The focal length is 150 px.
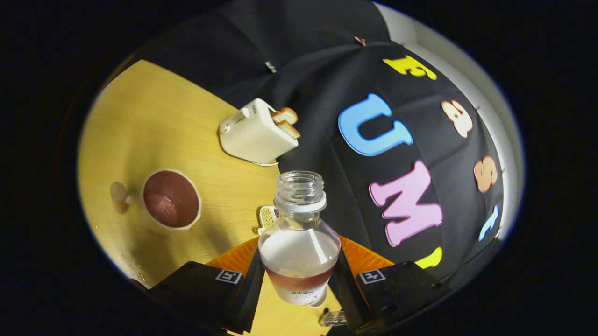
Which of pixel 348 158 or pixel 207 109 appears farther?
pixel 348 158

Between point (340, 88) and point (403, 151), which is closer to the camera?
point (403, 151)

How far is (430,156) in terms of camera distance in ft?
1.656

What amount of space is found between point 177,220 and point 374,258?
24.2 cm

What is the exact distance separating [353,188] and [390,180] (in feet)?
0.517

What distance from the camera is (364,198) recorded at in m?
0.576

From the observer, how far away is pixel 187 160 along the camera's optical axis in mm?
245

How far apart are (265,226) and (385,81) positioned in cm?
94.5

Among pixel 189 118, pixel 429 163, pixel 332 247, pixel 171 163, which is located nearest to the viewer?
pixel 332 247

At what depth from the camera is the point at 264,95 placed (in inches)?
30.76

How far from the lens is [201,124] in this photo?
33.1 cm

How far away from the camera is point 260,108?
1.122 ft

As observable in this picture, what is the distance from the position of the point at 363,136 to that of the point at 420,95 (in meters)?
0.479

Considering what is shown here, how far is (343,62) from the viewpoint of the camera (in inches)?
26.25

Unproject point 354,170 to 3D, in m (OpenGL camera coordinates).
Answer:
(0.212, 0.015, -0.600)

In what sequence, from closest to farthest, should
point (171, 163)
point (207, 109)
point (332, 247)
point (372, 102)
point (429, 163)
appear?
point (332, 247), point (171, 163), point (207, 109), point (429, 163), point (372, 102)

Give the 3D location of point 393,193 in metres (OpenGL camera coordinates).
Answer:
(0.365, -0.088, -0.543)

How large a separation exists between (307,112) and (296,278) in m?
0.744

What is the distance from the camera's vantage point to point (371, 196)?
0.568 metres

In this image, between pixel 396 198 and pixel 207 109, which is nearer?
pixel 207 109

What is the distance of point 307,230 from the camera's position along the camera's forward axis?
94 mm

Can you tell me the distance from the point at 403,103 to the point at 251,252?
0.856m

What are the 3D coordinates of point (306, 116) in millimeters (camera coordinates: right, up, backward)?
(16, 319, -690)
